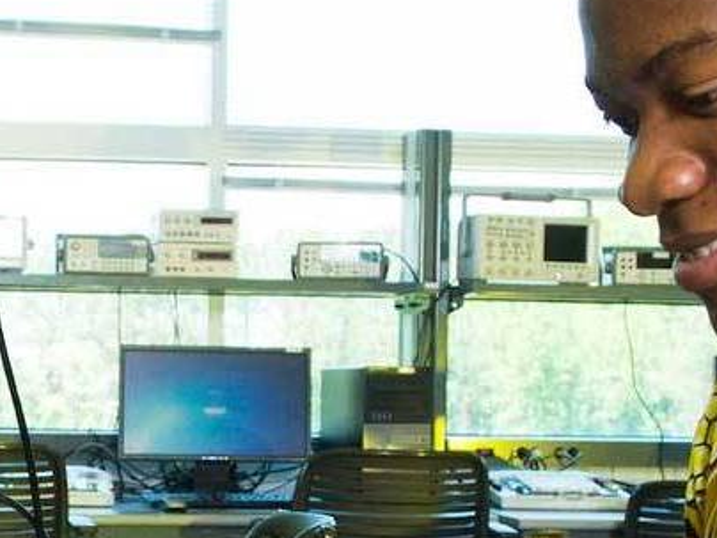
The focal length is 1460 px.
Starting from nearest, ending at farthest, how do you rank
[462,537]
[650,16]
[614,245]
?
[650,16] → [462,537] → [614,245]

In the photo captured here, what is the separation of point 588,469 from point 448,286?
89 cm

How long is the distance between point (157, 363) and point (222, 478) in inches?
16.0

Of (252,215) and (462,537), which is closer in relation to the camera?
(462,537)

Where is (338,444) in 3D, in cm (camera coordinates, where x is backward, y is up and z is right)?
(-462, -55, -6)

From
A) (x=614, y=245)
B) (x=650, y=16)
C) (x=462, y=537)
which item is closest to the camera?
(x=650, y=16)

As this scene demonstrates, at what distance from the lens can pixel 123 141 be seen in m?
4.86

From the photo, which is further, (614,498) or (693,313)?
(693,313)

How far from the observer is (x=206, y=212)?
173 inches

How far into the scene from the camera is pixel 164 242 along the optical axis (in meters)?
4.37

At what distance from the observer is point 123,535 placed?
3.98 meters

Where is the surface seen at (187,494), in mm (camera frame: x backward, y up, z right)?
(-4418, -674, -511)

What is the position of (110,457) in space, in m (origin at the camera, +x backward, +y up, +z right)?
(-4.67, -0.59, -0.78)

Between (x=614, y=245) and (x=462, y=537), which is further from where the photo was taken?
(x=614, y=245)

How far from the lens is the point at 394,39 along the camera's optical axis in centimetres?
494

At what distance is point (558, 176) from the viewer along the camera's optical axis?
16.6 feet

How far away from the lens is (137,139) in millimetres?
4877

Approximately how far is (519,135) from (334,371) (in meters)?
1.05

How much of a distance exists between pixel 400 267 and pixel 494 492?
0.91 meters

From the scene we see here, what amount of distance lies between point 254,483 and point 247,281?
2.21 ft

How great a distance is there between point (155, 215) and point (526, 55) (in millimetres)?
1420

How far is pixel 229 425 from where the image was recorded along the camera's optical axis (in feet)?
14.8

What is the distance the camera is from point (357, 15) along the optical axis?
16.2 ft
